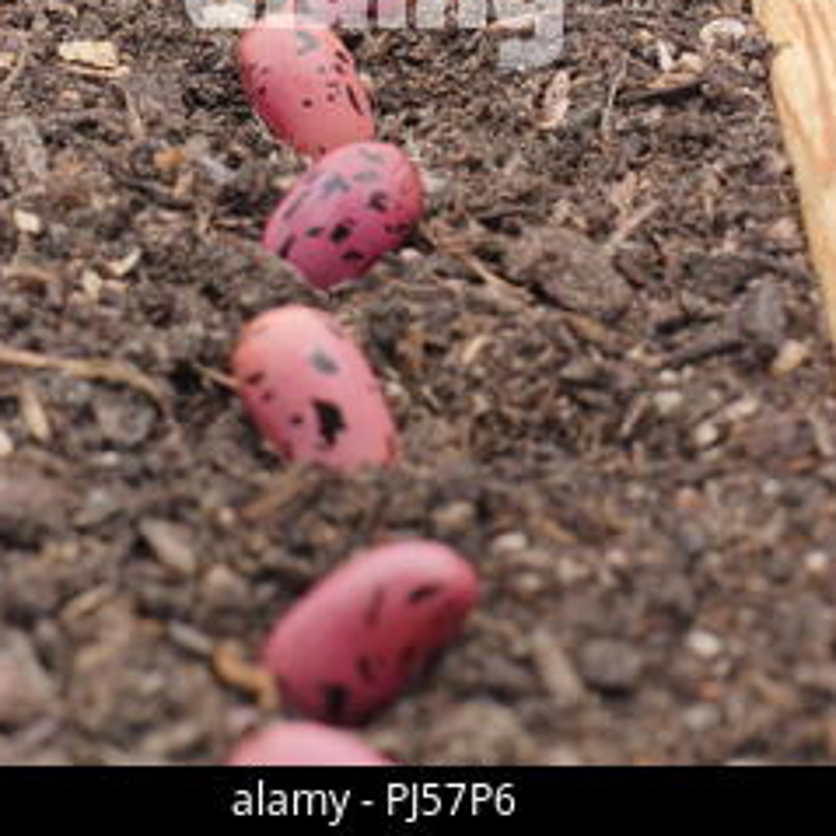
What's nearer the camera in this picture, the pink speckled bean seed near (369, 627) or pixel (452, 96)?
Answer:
the pink speckled bean seed near (369, 627)
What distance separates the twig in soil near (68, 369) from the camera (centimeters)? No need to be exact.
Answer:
45 centimeters
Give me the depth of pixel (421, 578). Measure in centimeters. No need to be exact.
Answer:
40 centimeters
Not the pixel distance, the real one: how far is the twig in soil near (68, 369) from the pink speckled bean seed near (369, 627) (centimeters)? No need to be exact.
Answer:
6 centimeters
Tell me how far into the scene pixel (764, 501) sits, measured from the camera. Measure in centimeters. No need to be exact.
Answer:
43 centimeters
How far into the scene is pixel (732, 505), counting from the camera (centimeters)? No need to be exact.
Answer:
43 centimeters
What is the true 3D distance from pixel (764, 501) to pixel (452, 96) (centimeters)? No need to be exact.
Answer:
9 centimeters
